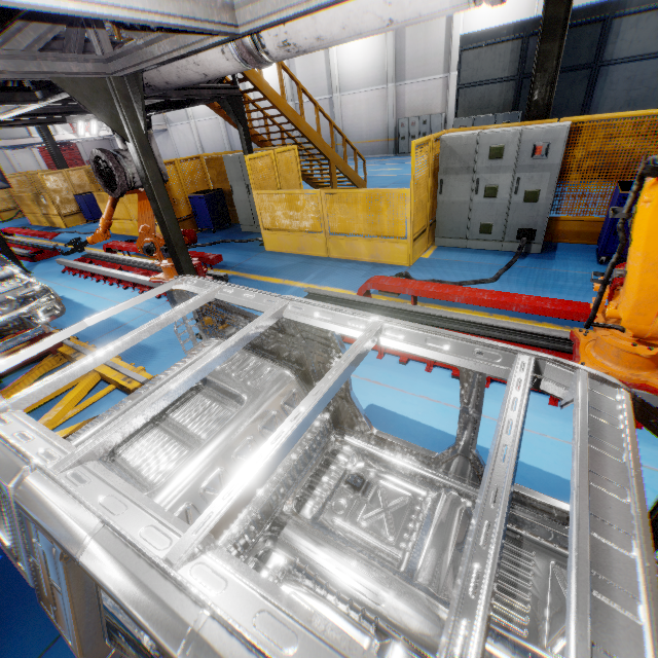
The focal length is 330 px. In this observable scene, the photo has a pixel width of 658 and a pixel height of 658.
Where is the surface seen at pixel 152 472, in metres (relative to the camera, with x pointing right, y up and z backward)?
(-1.16, -0.94, -2.16)

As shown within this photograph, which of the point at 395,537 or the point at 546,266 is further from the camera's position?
the point at 546,266

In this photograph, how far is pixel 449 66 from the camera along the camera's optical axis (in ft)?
62.0

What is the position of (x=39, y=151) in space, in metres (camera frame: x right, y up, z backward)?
(-30.21, 18.51, -34.34)

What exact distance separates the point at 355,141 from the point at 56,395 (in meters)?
25.1

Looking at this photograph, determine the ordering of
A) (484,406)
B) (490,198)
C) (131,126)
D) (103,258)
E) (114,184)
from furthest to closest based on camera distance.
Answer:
(103,258), (490,198), (114,184), (131,126), (484,406)

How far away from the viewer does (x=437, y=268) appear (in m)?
6.51

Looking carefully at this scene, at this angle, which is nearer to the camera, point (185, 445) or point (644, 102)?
point (185, 445)

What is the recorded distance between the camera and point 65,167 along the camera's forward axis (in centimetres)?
1827

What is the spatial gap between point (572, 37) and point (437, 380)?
1240 cm

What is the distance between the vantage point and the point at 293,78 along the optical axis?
8.99 metres

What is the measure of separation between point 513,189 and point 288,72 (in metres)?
6.73

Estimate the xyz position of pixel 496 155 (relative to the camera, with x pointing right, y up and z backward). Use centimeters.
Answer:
(308, 319, -606)

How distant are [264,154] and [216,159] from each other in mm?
3611

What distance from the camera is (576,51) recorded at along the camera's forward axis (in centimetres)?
981

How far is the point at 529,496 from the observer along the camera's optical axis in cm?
205

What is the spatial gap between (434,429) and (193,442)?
2.25m

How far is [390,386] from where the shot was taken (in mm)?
3904

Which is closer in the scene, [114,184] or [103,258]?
[114,184]

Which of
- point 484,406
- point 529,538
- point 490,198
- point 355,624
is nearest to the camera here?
point 355,624

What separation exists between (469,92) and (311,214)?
891 cm

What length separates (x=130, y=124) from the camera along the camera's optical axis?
3.77 m

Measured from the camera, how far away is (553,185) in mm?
5863
